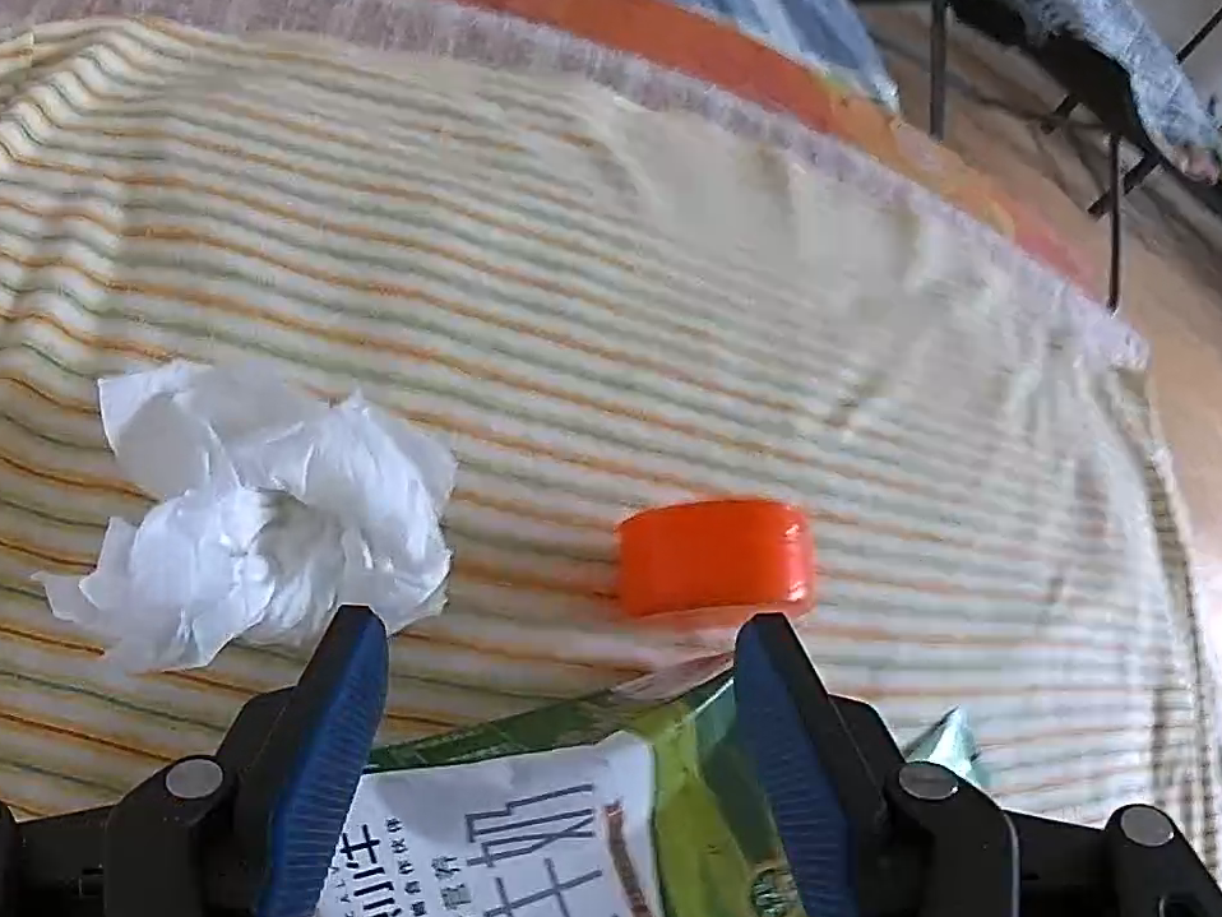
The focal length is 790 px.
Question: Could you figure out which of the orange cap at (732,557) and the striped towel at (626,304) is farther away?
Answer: striped towel

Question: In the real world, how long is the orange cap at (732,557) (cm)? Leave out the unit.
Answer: 4

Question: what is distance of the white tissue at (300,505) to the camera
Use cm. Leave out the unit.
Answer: 15

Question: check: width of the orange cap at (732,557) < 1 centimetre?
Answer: no

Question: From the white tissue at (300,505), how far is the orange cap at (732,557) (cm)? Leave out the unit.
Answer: 9

